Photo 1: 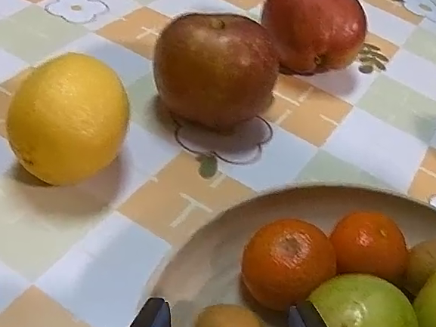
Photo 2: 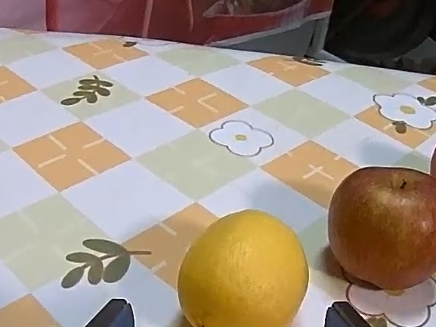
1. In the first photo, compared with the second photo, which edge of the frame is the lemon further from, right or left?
right
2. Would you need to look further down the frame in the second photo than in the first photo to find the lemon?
yes
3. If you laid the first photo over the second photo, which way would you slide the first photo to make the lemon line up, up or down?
down
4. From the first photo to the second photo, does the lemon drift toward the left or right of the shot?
right
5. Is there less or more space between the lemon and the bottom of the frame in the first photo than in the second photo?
more
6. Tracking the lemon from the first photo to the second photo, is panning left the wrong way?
yes
